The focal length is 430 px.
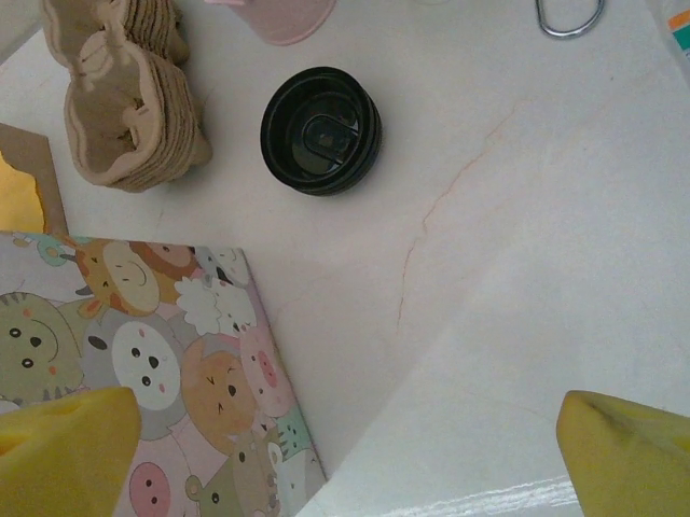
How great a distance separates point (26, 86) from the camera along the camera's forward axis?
0.525m

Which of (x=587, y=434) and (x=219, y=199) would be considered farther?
(x=219, y=199)

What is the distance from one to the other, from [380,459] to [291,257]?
0.171 metres

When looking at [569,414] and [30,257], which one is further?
[30,257]

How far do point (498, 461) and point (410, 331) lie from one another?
10.4 centimetres

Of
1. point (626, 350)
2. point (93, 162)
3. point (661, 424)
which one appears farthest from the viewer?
point (93, 162)

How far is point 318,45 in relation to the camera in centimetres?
35.6

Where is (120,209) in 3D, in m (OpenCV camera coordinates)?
(-0.234, -0.052, 0.443)

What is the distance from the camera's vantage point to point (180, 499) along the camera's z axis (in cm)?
20.8

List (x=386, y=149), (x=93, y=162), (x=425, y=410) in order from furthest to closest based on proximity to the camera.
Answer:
(x=93, y=162), (x=386, y=149), (x=425, y=410)

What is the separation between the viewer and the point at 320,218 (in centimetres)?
34.6

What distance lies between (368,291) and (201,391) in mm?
139

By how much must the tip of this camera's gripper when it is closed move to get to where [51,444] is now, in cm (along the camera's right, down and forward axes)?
(-4.9, -0.3, -2.6)

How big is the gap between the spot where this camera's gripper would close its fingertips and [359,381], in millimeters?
239

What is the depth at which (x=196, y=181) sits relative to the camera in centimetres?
40.2

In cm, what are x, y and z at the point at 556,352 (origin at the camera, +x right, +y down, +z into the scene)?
(13.8, 6.1, 27.1)

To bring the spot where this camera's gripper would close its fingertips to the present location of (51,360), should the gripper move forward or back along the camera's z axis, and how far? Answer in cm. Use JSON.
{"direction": "forward", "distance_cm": 9.6}

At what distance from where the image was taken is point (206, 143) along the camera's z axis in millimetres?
386

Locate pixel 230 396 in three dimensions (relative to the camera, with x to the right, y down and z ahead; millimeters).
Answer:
(-71, 88, 267)

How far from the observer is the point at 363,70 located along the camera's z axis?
1.111 feet

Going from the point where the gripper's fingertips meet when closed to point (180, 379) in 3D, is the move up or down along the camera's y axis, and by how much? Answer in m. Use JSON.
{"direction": "down", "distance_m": 0.036}

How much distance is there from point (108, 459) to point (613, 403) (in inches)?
3.99

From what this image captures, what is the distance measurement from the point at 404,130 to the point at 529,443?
23.5 cm

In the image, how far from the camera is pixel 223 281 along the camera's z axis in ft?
1.066

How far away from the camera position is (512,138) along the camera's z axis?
0.290 m

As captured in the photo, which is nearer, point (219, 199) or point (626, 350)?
point (626, 350)

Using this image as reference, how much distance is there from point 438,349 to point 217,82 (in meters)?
0.314
